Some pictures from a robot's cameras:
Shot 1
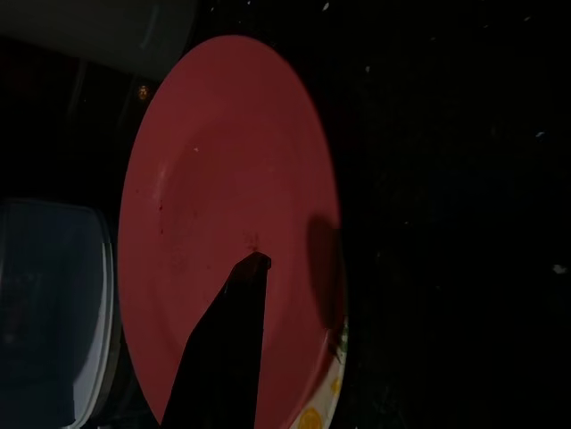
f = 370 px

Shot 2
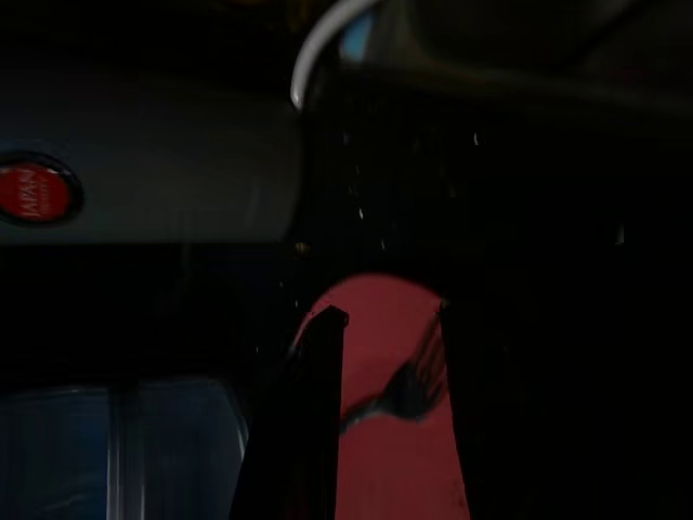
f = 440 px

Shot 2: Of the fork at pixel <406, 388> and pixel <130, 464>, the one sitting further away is pixel <130, 464>.
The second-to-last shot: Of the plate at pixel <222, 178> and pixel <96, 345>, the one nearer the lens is the plate at pixel <222, 178>.
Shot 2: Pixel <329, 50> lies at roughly 30.8 cm from the camera.
